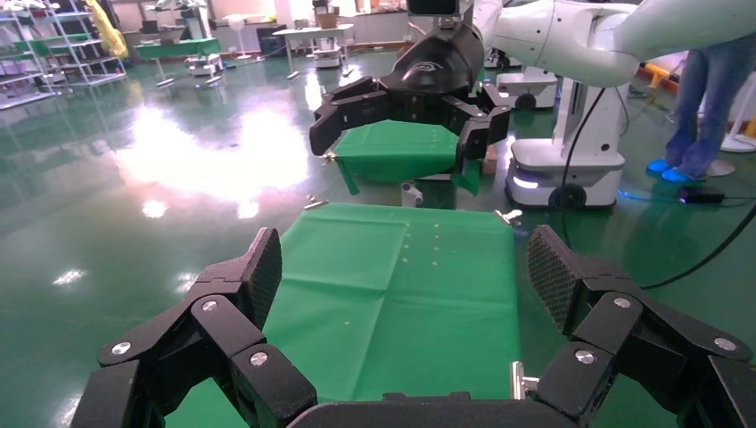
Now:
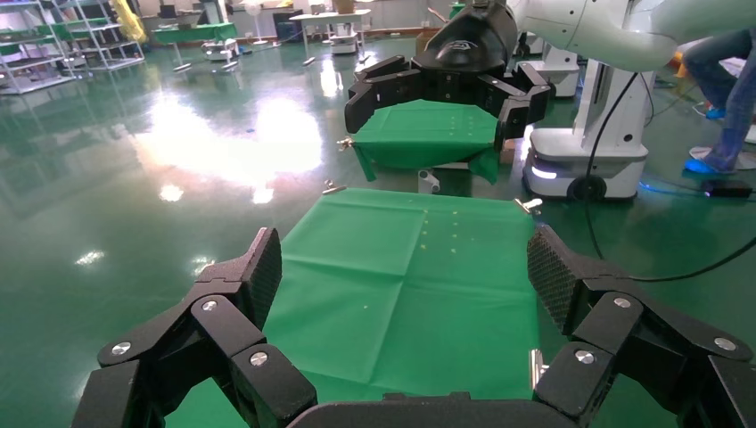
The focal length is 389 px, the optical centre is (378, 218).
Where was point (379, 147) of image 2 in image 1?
[361, 161]
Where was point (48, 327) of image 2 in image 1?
[23, 352]
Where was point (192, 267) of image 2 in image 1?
[174, 284]
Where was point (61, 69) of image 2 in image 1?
[39, 86]
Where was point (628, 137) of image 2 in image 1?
[605, 147]
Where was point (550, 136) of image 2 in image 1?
[531, 147]
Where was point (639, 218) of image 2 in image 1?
[619, 225]
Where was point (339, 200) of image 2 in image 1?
[321, 215]
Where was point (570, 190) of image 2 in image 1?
[551, 199]
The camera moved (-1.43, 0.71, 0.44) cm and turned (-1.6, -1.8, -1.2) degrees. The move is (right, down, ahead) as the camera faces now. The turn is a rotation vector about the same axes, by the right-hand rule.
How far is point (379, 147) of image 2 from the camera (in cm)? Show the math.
Match in image 1: (361, 161)
Lens distortion: small
With the camera's turn undone = (361, 161) rotated by (1.6, 1.8, 1.2) degrees = (374, 150)
Parallax in x = 374 - 379 = -5 px, too small to triangulate
Depth by eye ~ 138.6 cm
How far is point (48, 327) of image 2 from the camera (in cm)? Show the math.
Match in image 1: (23, 352)
Lens distortion: small
With the camera's turn undone = (23, 352) rotated by (1.6, 1.8, 1.2) degrees = (45, 329)
Parallax in x = 45 - 48 = -3 px, too small to triangulate
Depth by eye ~ 148.6 cm
